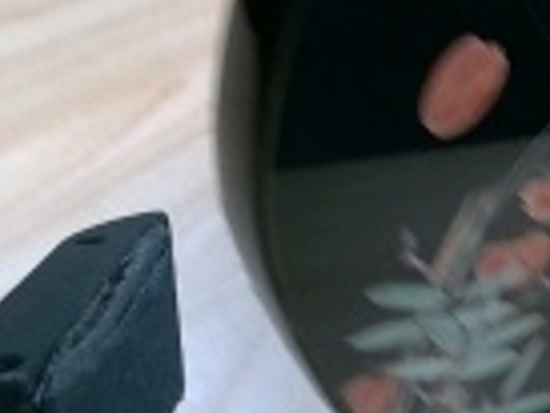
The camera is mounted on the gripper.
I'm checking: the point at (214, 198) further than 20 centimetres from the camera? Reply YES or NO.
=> YES
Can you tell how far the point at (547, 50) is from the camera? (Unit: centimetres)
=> about 14.1 centimetres
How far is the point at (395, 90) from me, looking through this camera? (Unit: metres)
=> about 0.129 metres
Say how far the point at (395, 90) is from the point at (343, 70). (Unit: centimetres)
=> about 1.1 centimetres
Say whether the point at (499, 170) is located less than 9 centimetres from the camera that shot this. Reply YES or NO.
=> NO
